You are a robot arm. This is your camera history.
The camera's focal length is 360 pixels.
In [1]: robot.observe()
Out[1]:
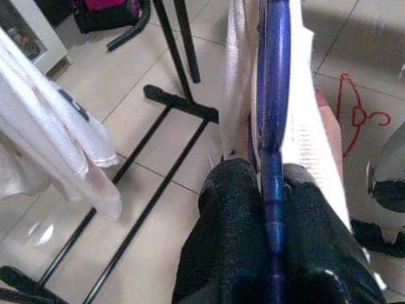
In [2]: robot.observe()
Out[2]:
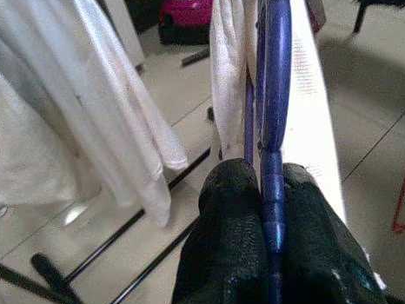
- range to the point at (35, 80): 0.45 meters
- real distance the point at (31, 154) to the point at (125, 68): 0.16 meters
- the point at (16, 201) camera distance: 0.46 meters
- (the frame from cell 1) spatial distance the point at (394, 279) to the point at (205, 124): 0.66 meters
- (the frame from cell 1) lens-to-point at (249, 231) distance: 0.06 meters
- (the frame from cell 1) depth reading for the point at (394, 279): 0.79 meters
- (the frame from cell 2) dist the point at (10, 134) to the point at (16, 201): 0.10 meters
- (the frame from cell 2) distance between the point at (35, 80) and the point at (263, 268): 0.46 meters
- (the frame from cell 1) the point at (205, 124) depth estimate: 1.11 meters
